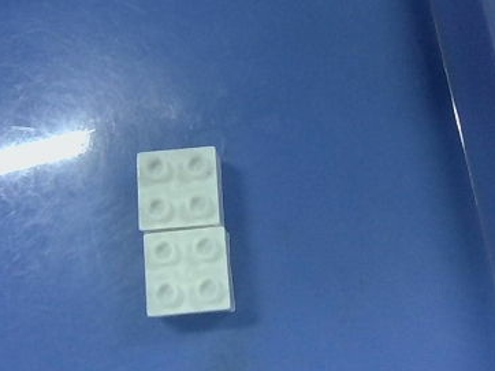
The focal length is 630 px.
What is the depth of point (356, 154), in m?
0.27
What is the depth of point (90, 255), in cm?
26.3
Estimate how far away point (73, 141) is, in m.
0.28
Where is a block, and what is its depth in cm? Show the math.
Pixel: (188, 278)
Opposite edges: (145, 275), (229, 267)
Apparent size = √((229 - 145)² + (275 - 267)²) = 84 px
Real size ≈ 3.2 cm
Depth = focal length · real size / apparent size = 630 · 3.2 / 84 = 24.0 cm
